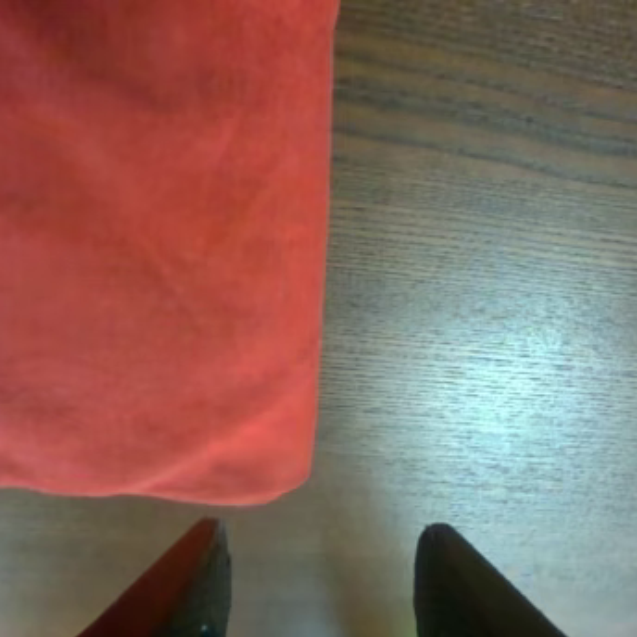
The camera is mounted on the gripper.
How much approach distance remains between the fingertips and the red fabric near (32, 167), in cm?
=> Approx. 11.0 centimetres.
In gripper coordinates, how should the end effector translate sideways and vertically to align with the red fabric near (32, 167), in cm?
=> Left: 8.7 centimetres, up: 4.2 centimetres.
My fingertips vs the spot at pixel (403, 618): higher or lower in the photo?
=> Higher.
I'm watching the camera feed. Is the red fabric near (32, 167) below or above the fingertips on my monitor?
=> Above.
